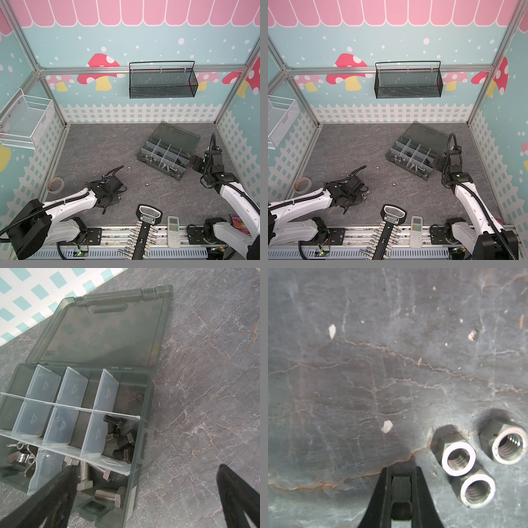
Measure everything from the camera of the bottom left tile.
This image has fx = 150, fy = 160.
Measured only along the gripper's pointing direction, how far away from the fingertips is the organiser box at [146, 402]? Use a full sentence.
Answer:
The forward distance from the fingertips along the approach axis to the organiser box at [146, 402] is 0.117 metres.
